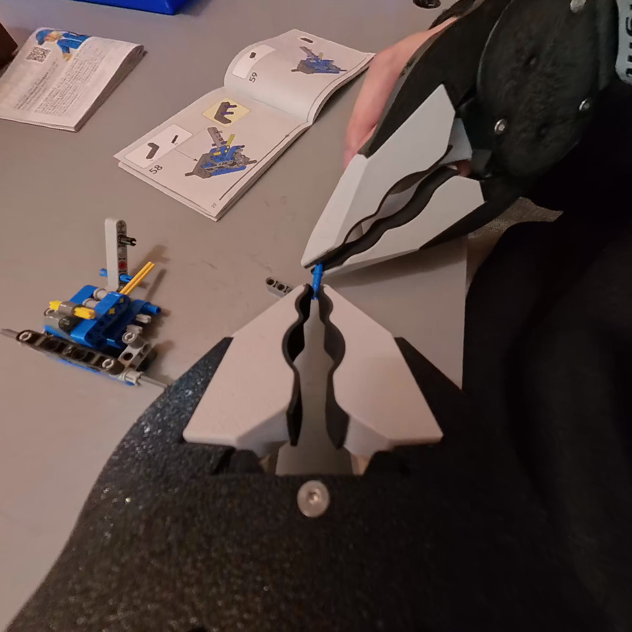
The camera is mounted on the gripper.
From the viewpoint of this photo, the small grey beam seen at <278, 284> is 7 inches away.
Measured from the camera, the half-built model seen at <92, 325> is 5 inches away.
Taking the desk seen at <222, 246> as the reference, the open instruction booklet seen at <239, 123> is farther away by 2 inches.
Along the camera's viewing axis, pixel <495, 343> is 7 inches out.
The distance separating the half-built model seen at <92, 325> and the desk seen at <222, 246> is roughly 4 inches.
The camera depth at pixel <506, 285> is 7 inches.
Of pixel <246, 32> and pixel <504, 177>, the more distant from the viewpoint is pixel <246, 32>.
